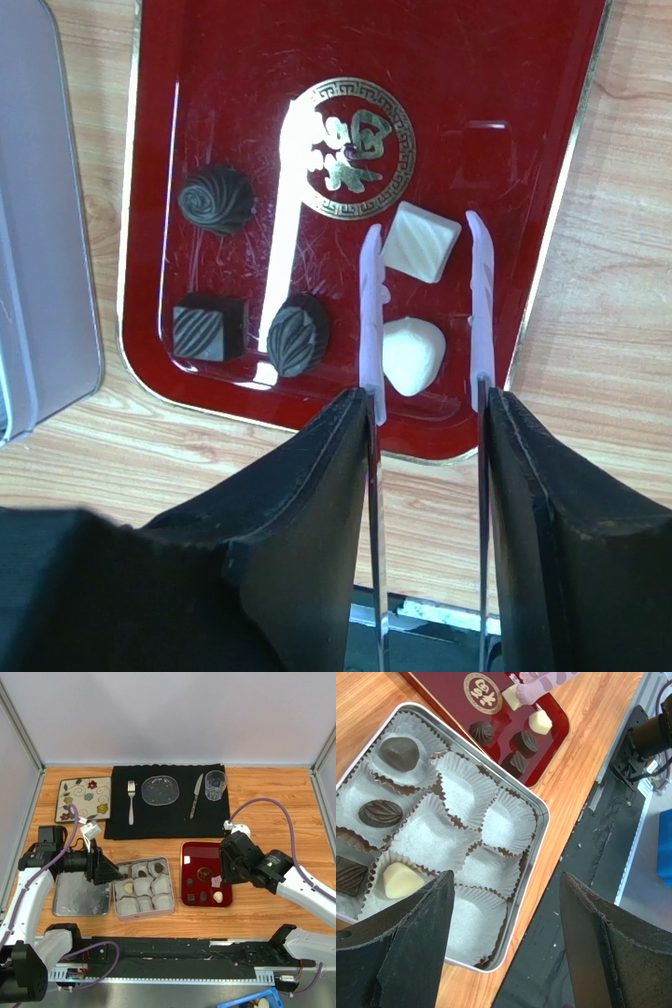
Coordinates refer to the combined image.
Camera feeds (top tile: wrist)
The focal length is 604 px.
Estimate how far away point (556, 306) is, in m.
0.257
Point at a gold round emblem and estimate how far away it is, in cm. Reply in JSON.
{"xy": [351, 147], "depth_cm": 24.3}
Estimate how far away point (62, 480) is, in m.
0.304
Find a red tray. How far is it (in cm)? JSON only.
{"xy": [494, 84], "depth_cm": 23.2}
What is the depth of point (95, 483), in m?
0.303
